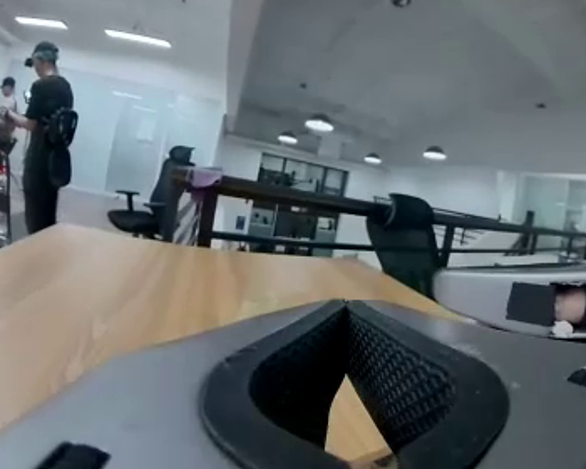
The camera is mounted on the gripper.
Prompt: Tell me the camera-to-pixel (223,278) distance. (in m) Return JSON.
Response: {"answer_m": 0.73}

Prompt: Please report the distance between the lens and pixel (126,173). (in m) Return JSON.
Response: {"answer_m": 4.46}

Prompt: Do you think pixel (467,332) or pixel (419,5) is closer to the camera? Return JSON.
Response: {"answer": "pixel (467,332)"}

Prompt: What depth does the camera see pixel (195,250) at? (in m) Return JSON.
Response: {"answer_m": 0.90}

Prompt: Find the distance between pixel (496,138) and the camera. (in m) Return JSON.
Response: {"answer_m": 4.02}

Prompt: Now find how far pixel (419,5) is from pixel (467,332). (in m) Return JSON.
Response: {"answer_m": 3.48}

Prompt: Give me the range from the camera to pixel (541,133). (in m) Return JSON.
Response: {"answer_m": 3.29}

